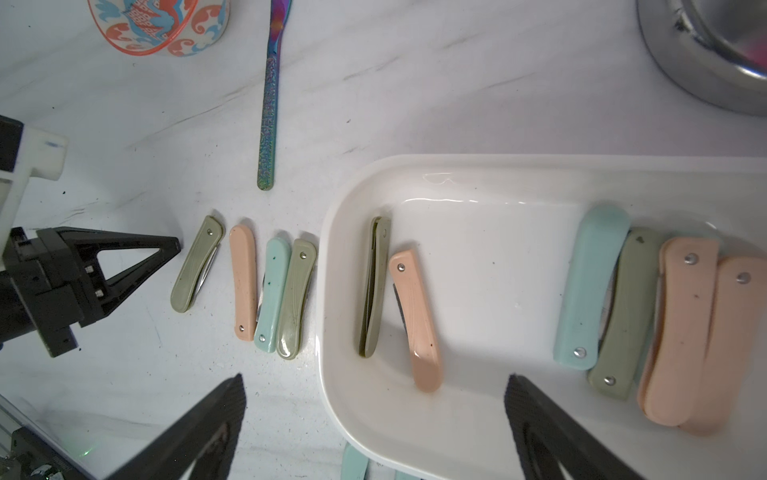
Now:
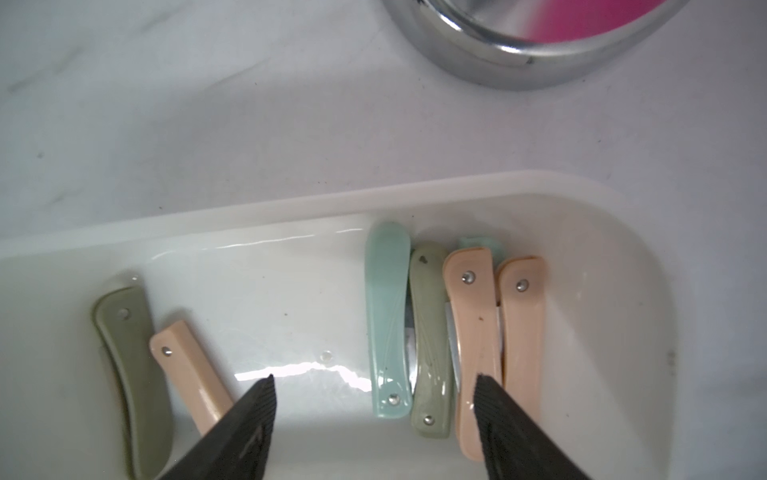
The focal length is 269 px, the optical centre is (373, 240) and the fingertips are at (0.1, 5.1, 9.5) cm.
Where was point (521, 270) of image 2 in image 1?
[744, 264]
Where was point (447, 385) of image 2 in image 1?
[638, 352]
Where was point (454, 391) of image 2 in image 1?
[645, 358]
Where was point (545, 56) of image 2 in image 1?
out of view
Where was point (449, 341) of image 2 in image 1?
[654, 312]
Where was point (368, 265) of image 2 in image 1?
[582, 236]
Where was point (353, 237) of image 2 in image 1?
[571, 212]
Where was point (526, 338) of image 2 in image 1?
[739, 326]
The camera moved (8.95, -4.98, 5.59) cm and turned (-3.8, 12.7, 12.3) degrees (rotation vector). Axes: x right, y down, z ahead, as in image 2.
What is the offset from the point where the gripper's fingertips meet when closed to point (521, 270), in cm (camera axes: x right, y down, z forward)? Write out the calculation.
In image 1: (744, 264)
Lens distortion: small
Corrected for the turn = (744, 264) rotated by (3.8, -12.7, -12.3) degrees = (607, 186)
Shift in x = 607 − 521 = 86 px
Pixels from centre = 607 − 373 = 234 px
Depth = (focal length × move right − pixels from centre × move ahead) ÷ shift = (269 × 8.95 − 234 × 5.59) ÷ 86 = (2407.55 − 1308.06) ÷ 86 = 1099.49 ÷ 86 = 12.8 cm
Right of the camera = (x − centre x) × depth ÷ focal length = (521 − 373) × 12.8 ÷ 269 = 7.0 cm
Down from the camera = (y − centre y) × depth ÷ focal length = (270 − 240) × 12.8 ÷ 269 = 1.4 cm
Offset = (right, down, depth) − fingertips = (7.0, 1.4, 12.8) − (0.1, 5.1, 9.5) = (6.9, -3.7, 3.3) cm
Between the fingers? no
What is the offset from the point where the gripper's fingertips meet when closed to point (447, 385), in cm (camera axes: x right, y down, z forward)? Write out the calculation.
In image 1: (638, 352)
Lens distortion: small
Corrected for the turn = (638, 352) rotated by (3.8, -12.7, -12.3) degrees = (549, 273)
Shift in y = 273 − 385 = -112 px
Pixels from centre = 273 − 240 = 33 px
Depth = (focal length × move down − pixels from centre × move ahead) ÷ shift = (269 × (-4.98) − 33 × 5.59) ÷ (-112) = (-1339.62 − 184.47) ÷ (-112) = -1524.09 ÷ (-112) = 13.6 cm
Right of the camera ≈ 3.7 cm
Down from the camera ≈ 6.9 cm
Offset = (right, down, depth) − fingertips = (3.7, 6.9, 13.6) − (0.1, 5.1, 9.5) = (3.6, 1.8, 4.1) cm
Between the fingers? no
